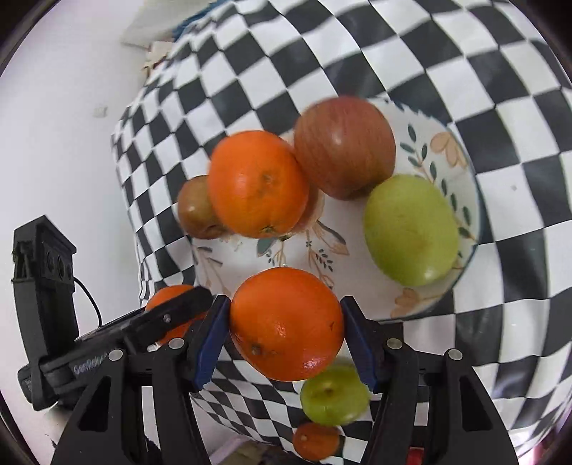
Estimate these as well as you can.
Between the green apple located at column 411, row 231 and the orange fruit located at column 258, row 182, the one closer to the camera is the green apple.
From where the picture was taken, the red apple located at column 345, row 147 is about 11 cm away.
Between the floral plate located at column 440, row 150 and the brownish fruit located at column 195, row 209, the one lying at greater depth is the brownish fruit.
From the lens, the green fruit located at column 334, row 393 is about 13 cm away.
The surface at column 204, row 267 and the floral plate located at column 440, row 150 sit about 26 cm from each other.
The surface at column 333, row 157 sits 12 cm from the camera.
